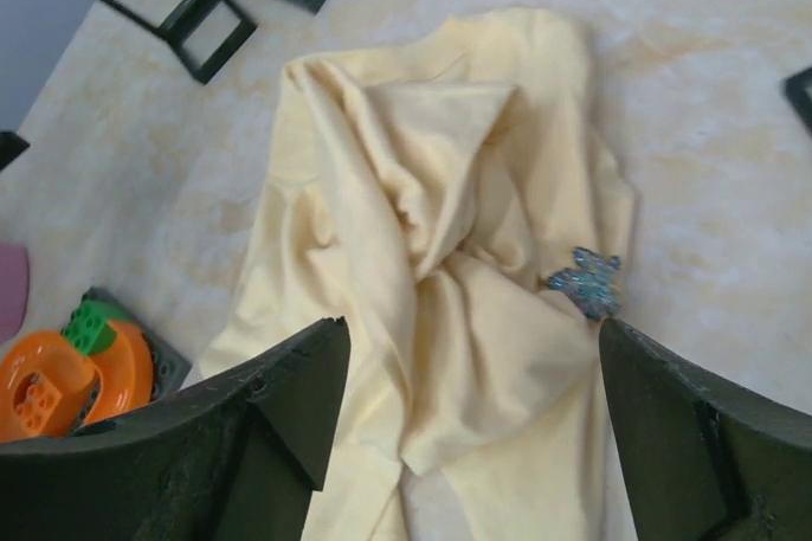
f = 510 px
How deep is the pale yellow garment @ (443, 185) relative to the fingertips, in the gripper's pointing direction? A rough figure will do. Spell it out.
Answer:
Eleven centimetres
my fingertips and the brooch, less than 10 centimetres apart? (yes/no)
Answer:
No
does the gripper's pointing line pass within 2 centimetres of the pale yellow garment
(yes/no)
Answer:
No
